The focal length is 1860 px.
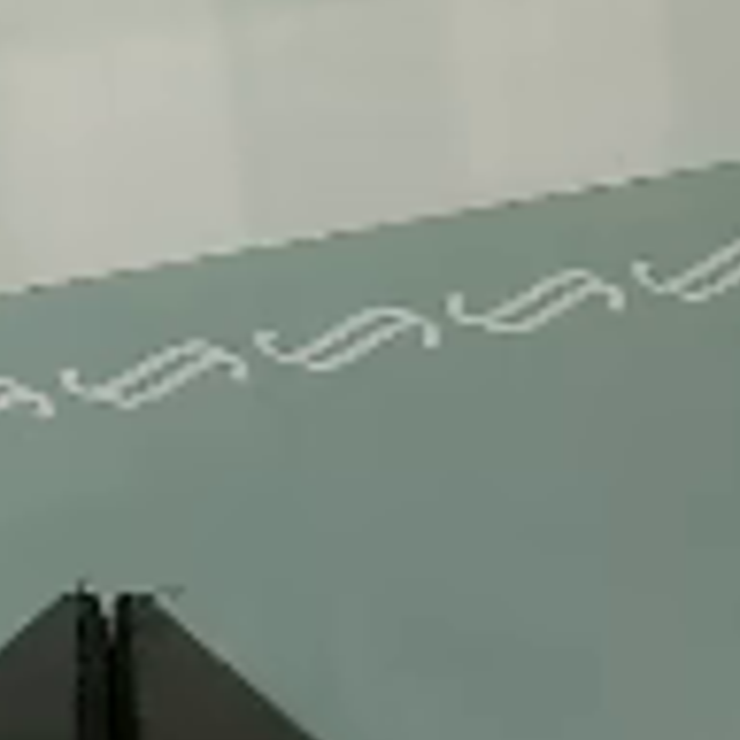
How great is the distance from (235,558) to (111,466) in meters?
0.028

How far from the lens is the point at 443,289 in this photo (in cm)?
33.3

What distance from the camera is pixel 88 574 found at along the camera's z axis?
321 millimetres

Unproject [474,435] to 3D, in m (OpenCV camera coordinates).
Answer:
(0.019, 0.012, 0.339)

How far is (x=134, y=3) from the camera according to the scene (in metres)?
0.308

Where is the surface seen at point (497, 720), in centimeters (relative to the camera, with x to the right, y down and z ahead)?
(2.3, 6.5, 34.9)

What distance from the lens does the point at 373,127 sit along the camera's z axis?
12.78 inches

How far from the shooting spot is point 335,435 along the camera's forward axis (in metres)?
0.331

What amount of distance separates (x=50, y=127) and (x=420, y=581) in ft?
0.348

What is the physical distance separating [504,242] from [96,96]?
78 millimetres

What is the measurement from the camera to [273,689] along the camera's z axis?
33.4cm

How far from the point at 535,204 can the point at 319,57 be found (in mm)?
48

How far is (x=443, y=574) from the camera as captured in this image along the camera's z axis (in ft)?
1.119

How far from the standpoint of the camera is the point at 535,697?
0.350m

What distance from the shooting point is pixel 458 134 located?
330mm

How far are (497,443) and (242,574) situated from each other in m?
0.052

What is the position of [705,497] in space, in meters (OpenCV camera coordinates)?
(0.062, 0.024, 0.355)
